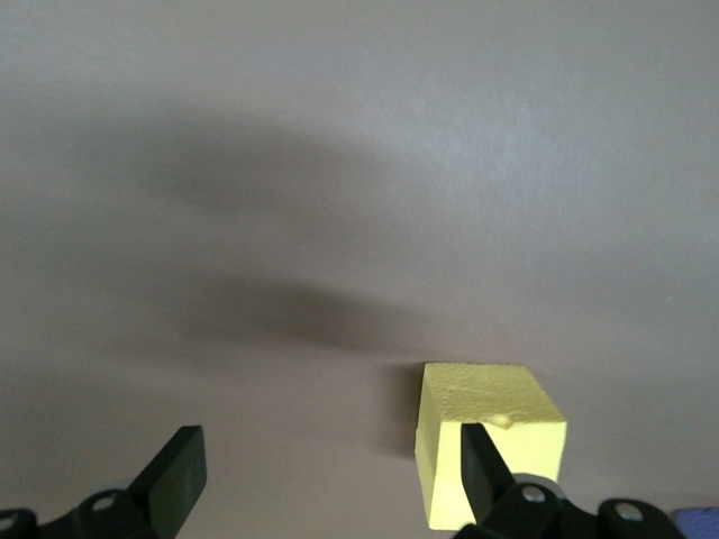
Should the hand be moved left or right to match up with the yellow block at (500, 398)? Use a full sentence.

Measured against the claw, the yellow block at (500, 398) lies right.

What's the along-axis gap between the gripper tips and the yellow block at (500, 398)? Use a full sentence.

Counting only the direction the gripper points, the yellow block at (500, 398) is ahead of the jaw tips by 52 millimeters.

